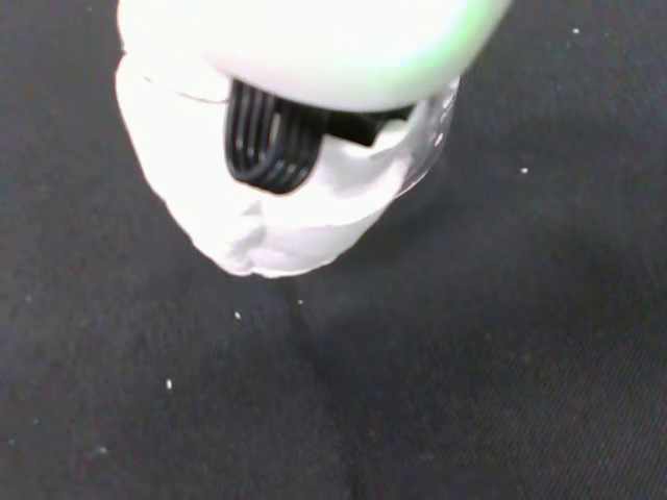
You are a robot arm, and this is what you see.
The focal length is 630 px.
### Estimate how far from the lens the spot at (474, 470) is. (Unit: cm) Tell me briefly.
Estimated at 11.7 centimeters.

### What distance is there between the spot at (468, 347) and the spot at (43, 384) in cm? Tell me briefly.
Straight line: 8.7 centimeters.

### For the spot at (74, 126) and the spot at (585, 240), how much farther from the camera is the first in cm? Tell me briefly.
Roughly 2.9 centimeters.

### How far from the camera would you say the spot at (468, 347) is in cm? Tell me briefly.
13.2 centimeters, roughly.

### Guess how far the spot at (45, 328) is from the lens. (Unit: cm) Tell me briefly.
13.8 centimeters from the camera.

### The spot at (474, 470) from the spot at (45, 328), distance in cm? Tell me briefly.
Roughly 9.3 centimeters in a straight line.

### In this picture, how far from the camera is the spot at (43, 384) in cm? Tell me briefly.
The depth is 13.0 centimeters.

